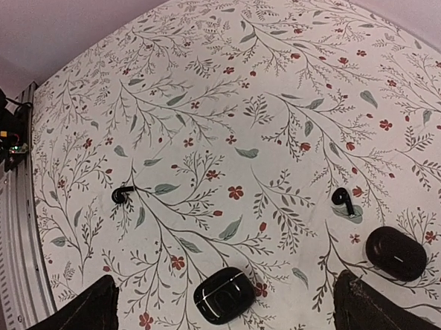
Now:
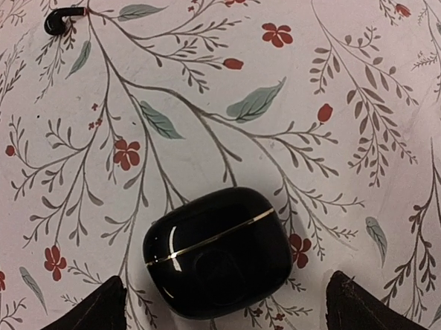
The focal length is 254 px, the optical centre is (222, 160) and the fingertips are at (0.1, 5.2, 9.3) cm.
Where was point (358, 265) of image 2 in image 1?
[294, 291]
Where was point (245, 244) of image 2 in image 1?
[232, 287]
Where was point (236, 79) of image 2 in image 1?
[220, 220]
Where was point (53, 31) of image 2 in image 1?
[118, 201]
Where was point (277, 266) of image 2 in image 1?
[246, 293]
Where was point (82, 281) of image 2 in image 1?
[163, 326]
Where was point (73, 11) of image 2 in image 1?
[128, 188]
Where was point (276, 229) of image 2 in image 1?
[244, 279]
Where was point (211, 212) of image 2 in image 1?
[217, 278]
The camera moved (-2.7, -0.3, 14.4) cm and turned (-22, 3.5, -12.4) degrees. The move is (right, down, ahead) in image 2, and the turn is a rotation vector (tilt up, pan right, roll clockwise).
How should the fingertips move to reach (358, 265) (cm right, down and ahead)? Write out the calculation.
Same point in image 1: (294, 291)
Lens distortion: too large to triangulate
Depth ≈ 9.5 cm
Right of the camera ≈ 6.0 cm
Down from the camera ≈ 4.6 cm
From the fingertips = (right, down, depth) - fingertips = (6.0, 4.6, 9.5) - (0.1, 5.2, 9.3) = (5.9, -0.6, 0.2) cm
Would closing now pinch that exact spot? no
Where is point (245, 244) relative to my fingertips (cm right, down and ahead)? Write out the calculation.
Same point in image 1: (232, 287)
Lens distortion: too large to triangulate
Depth ≈ 8.0 cm
Right of the camera = (x - centre x) · depth / focal length = (245 - 222) · 8.0 / 254 = 0.7 cm
Down from the camera = (y - centre y) · depth / focal length = (244 - 160) · 8.0 / 254 = 2.6 cm
From the fingertips = (right, down, depth) - fingertips = (0.7, 2.6, 8.0) - (0.1, 5.2, 9.3) = (0.6, -2.6, -1.3) cm
Would closing now pinch that exact spot? no
